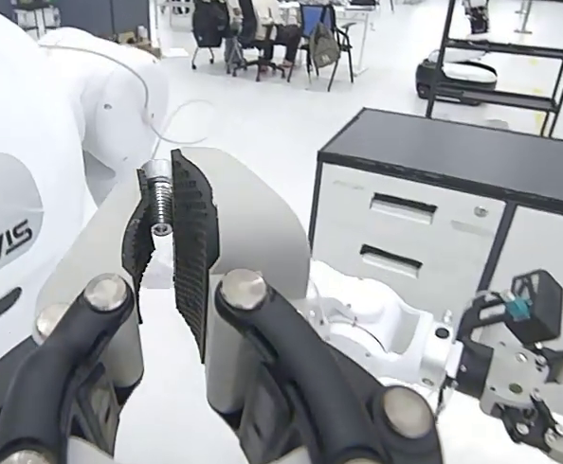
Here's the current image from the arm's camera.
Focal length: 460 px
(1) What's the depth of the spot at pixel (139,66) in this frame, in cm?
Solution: 40.6
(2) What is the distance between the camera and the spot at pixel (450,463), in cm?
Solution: 66.6
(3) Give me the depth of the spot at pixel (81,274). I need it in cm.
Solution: 9.1
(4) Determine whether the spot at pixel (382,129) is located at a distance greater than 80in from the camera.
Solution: No
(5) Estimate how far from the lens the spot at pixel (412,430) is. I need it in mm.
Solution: 76
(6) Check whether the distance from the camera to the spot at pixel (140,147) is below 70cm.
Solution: Yes
